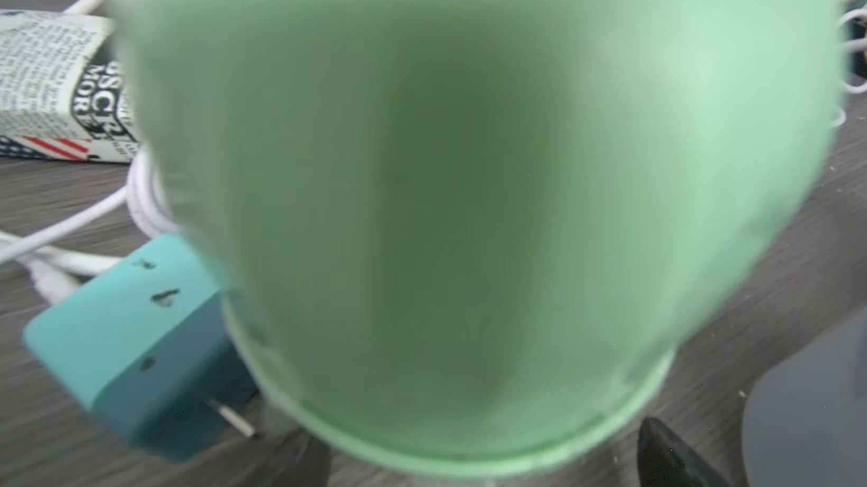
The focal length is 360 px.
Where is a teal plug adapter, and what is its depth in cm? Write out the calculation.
Location: (135, 345)
Edges: (96, 277), (209, 445)
Span in the image = √((209 − 96)² + (445 − 277)²) = 202 px
Physical span ≈ 4.8 cm
Depth = focal length × physical span / span in the image = 360 × 4.8 / 202 = 8.6 cm
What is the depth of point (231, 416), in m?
0.096
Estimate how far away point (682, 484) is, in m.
0.074
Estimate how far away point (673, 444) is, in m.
0.082
